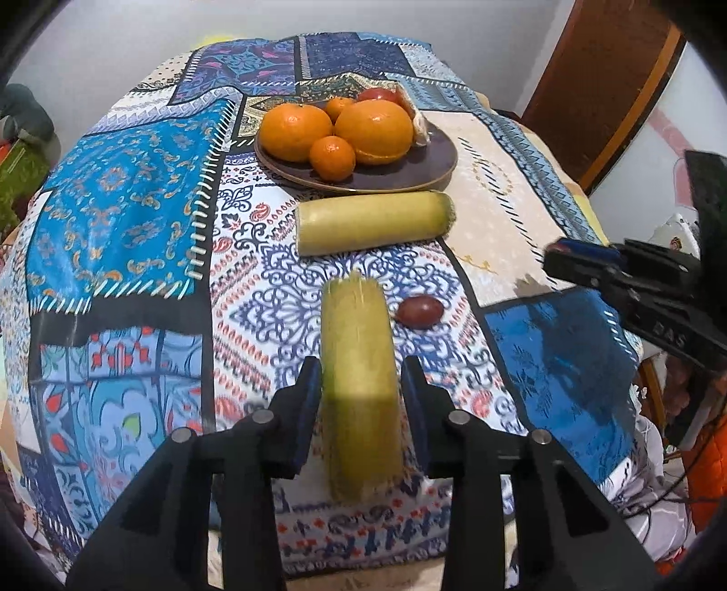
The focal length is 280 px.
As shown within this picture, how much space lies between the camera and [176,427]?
104mm

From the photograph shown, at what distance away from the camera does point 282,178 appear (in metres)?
0.211

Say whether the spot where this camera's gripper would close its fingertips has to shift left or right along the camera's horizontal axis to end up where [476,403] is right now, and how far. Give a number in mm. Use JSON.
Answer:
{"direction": "right", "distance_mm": 64}

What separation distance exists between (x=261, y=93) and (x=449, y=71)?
0.373 metres

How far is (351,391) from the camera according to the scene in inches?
4.38

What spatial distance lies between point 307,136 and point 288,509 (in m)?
0.245

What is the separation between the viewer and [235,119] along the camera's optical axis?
0.250 metres

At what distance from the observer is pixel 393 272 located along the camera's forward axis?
18.6cm

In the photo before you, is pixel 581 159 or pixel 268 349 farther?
pixel 581 159

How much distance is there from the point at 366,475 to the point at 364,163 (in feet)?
0.711

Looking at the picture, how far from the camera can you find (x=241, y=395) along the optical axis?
0.431ft

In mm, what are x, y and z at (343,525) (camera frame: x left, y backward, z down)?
(10, -96, 108)

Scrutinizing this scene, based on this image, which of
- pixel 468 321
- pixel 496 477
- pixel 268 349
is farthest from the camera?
pixel 468 321

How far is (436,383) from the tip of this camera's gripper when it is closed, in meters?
0.048

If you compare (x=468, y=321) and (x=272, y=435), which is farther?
(x=468, y=321)

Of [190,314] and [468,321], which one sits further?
[468,321]

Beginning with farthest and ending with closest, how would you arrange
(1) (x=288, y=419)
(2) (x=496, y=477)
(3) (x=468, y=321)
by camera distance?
(3) (x=468, y=321) → (1) (x=288, y=419) → (2) (x=496, y=477)

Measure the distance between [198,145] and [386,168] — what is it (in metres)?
0.185

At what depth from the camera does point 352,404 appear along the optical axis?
0.356 ft

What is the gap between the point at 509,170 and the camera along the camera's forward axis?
28.4 centimetres

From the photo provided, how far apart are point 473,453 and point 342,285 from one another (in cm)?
10.3

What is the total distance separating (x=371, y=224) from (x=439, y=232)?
54 mm

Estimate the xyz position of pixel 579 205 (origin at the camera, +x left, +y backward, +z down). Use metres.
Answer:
(-0.299, -0.291, -0.122)

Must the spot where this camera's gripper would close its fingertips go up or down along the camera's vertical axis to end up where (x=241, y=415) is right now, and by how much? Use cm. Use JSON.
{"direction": "down", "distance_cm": 2.9}

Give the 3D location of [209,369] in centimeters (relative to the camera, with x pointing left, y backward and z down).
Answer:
(8.6, -13.4, 4.3)

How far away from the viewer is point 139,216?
0.547 feet

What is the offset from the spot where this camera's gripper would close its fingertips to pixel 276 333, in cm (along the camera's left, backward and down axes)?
(5.0, -2.2, -1.2)
